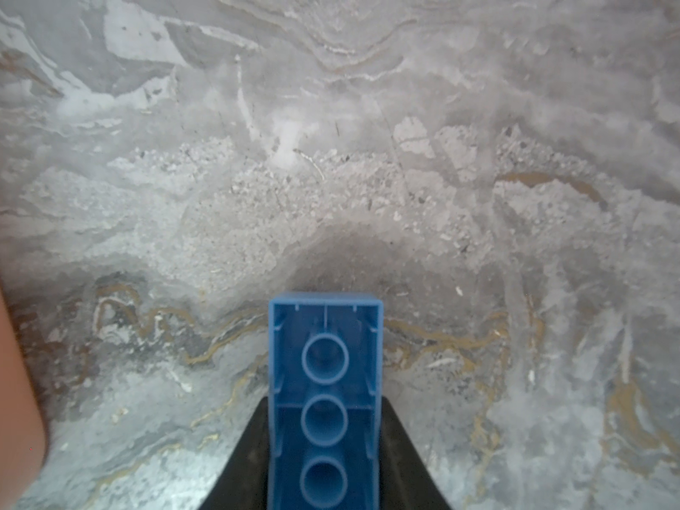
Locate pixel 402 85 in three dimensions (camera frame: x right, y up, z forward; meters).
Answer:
(0.023, 0.059, 0.105)

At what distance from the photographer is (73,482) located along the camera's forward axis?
99 mm

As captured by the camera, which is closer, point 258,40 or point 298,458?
point 298,458

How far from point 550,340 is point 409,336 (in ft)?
0.162

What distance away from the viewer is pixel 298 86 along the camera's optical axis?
0.342ft

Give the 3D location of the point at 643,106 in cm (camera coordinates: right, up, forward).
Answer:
(10.8, 5.0, 10.8)

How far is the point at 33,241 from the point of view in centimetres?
10.0

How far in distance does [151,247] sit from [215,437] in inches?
2.72

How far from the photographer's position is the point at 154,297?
101 millimetres

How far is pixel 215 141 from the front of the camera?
4.05 inches

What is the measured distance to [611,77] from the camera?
0.354 ft

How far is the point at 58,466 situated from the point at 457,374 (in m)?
0.149

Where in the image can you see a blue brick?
(324,379)

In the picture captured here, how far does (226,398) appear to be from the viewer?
10.1cm

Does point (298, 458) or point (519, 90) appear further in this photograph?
point (519, 90)

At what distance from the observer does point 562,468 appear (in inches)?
4.15

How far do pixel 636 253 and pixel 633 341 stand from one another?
0.029m
